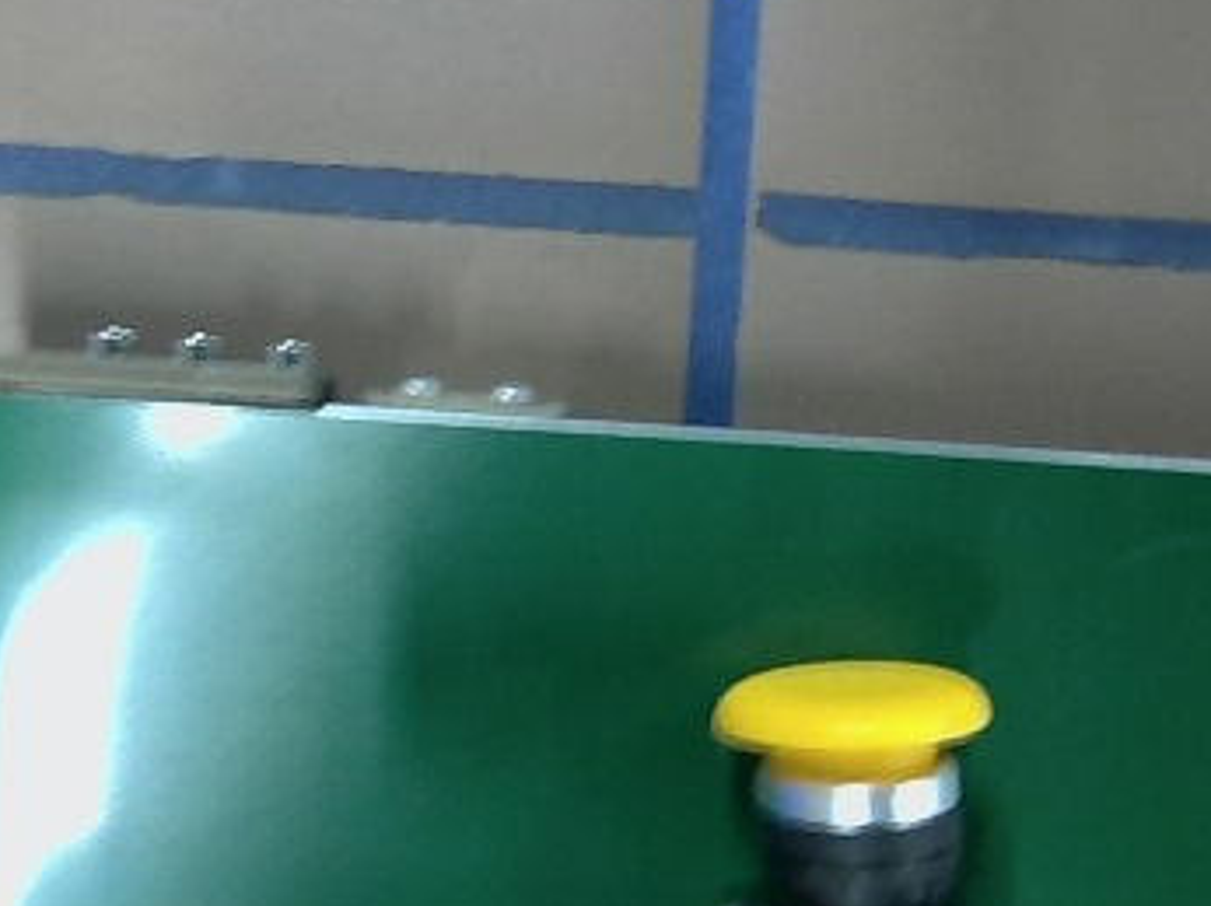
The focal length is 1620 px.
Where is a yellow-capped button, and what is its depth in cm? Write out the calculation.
Position in the image: (852, 718)
Endpoints: (712, 722), (988, 722)
Size in the image = 988 - 712 = 276 px
Real size ≈ 4.3 cm
Distance = focal length × real size / size in the image = 1620 × 4.3 / 276 = 25.2 cm
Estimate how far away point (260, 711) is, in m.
0.261
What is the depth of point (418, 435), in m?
0.257
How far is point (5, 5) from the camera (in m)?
0.321
